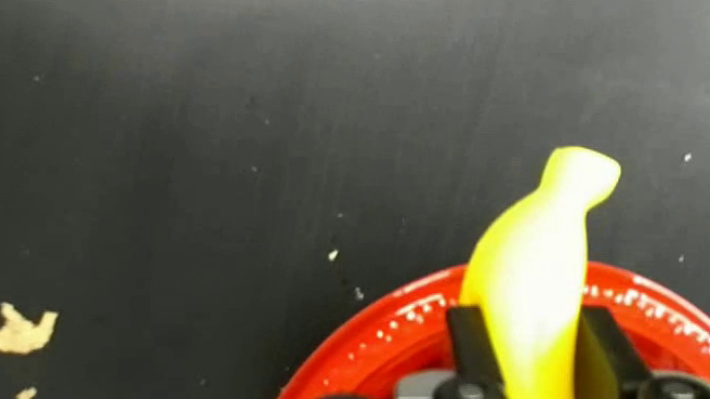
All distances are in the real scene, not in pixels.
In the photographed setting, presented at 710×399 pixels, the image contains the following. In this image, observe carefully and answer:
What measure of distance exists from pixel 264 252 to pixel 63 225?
6.8cm

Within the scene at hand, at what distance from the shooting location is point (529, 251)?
168mm

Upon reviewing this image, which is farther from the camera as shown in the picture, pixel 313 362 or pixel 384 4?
pixel 384 4

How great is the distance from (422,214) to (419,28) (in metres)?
0.064

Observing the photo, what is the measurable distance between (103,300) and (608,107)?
0.190m

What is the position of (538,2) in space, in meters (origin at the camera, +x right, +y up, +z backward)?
(0.063, 0.067, -0.276)

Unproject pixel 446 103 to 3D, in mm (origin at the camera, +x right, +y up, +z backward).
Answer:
(32, 33, -278)

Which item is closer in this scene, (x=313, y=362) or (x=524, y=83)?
(x=313, y=362)

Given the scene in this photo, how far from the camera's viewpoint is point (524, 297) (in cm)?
16.1

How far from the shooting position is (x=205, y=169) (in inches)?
10.80

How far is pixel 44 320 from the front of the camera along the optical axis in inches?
10.88

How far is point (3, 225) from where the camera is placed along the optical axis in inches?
10.70

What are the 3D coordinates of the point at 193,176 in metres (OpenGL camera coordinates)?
(-0.055, 0.007, -0.275)

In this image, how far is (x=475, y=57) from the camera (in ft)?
0.908

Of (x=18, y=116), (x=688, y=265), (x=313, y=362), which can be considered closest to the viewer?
(x=313, y=362)

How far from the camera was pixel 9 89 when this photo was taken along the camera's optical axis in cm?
26.7

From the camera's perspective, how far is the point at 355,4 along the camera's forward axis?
272mm

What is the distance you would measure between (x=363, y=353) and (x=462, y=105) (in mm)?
98

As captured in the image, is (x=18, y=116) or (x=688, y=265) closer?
(x=18, y=116)

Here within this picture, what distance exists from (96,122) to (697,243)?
0.218 metres

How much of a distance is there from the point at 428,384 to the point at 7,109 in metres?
0.192

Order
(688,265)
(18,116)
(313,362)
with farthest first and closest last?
1. (688,265)
2. (18,116)
3. (313,362)

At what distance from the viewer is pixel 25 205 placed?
0.272 m
